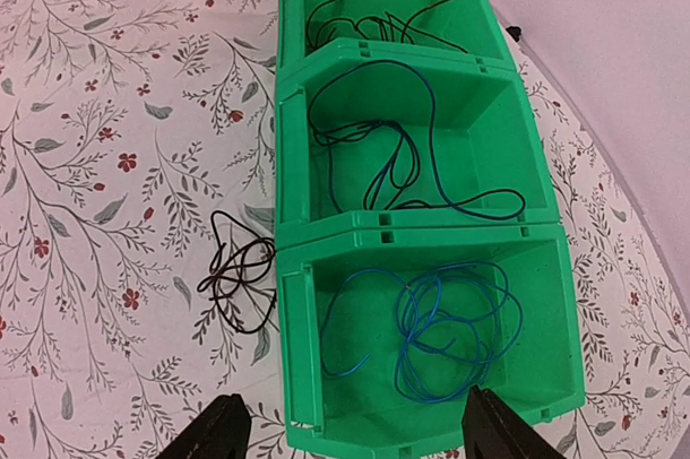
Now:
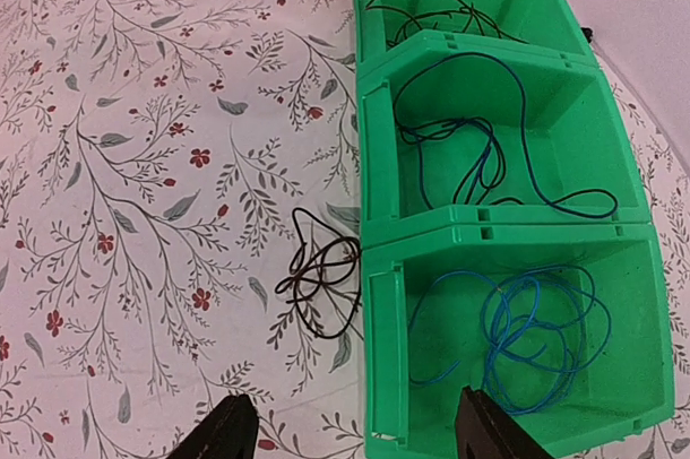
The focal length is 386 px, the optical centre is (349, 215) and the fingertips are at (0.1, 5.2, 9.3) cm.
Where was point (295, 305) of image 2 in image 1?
[216, 302]
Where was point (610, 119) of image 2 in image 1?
[523, 121]
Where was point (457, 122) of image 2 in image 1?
[373, 124]
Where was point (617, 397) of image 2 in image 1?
[530, 386]
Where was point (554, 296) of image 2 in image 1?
[468, 291]
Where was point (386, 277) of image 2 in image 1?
[297, 277]
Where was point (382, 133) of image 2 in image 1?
[295, 139]
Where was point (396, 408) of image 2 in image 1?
[311, 399]
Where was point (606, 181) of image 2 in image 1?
[517, 181]
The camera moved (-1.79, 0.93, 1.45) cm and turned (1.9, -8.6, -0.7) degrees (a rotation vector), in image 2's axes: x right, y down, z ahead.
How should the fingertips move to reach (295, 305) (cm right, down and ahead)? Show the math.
Match in image 1: (216, 302)
Lens distortion: too large to triangulate
Depth ~ 23.8 cm
Right of the camera ~ -3.4 cm
Down from the camera ~ 5.7 cm
From the fingertips = (right, down, depth) - fingertips = (-3.4, 5.7, 23.8) - (0.1, 5.2, 9.3) = (-3.5, 0.5, 14.5) cm
Between the fingers? no
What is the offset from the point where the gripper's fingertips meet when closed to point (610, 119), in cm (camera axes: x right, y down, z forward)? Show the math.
Match in image 1: (523, 121)
Lens distortion: too large to triangulate
Depth ~ 21.7 cm
Right of the camera ~ 17.9 cm
Down from the camera ~ -6.6 cm
From the fingertips = (right, down, depth) - fingertips = (17.9, -6.6, 21.7) - (0.1, 5.2, 9.3) = (17.8, -11.8, 12.4) cm
Between the fingers? no
